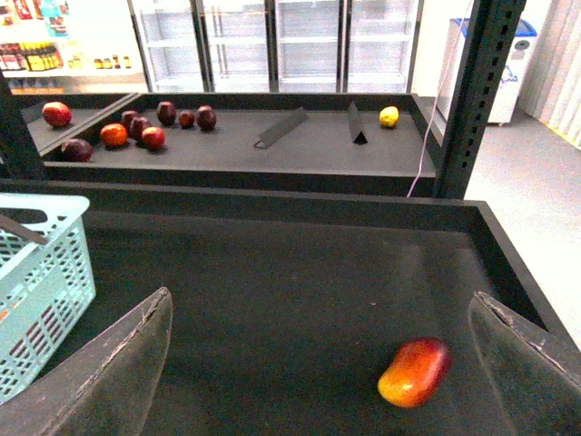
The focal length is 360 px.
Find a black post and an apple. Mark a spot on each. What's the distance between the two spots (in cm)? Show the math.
Black post: at (493, 24), depth ≈ 59.2 cm
Apple: at (57, 113), depth ≈ 140.5 cm
Offset across the image ≈ 125.4 cm
Depth offset = 140.5 − 59.2 = 81.3 cm
Total distance = √(offset across the image² + depth offset²) = √(125.4² + 81.3²) = 149.4 cm
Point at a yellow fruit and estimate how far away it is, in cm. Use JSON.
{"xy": [390, 113], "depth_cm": 129.4}
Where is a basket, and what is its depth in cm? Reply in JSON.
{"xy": [47, 285], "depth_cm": 50.5}
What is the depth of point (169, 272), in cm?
69.4
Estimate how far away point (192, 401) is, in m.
0.485
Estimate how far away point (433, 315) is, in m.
0.599
